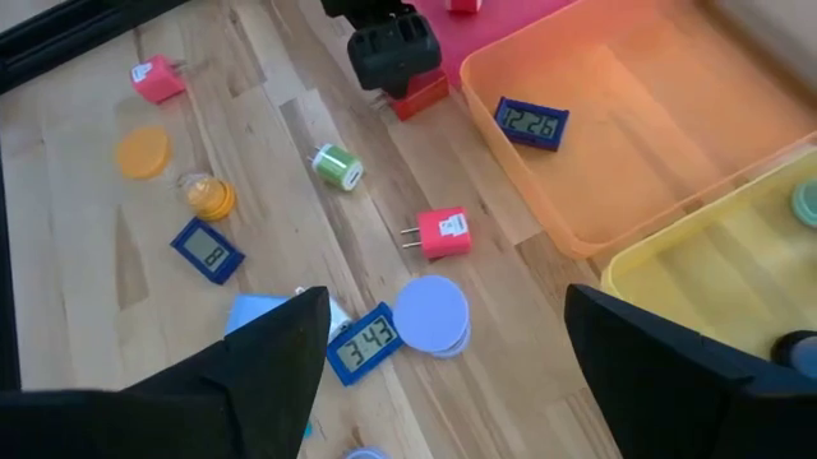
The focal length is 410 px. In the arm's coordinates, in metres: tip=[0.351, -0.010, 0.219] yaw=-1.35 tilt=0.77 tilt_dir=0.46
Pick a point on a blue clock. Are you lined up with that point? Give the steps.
Blue clock: at (530, 124)
Spot straight below the gripper: (494, 361)
Gap right in the picture ≈ 0.045 m
Gap up in the picture ≈ 0.201 m
Picture right, in the arm's axes = (cos(yaw), sin(yaw)) = (cos(-1.35), sin(-1.35)) = (0.219, -0.976)
Picture up, in the arm's axes = (-sin(yaw), cos(yaw)) = (0.976, 0.219)
Move = gap right * picture right + gap up * picture up = 0.045 * (0.219, -0.976) + 0.201 * (0.976, 0.219) = (0.206, 0.000) m
Goal = tip + move = (0.351, -0.010) + (0.206, 0.000) = (0.557, -0.010) m
Length of the move = sqrt(0.206^2 + 0.000^2) = 0.206 m
Lined up (within 0.02 m)? 0.206 >= 0.02, so no
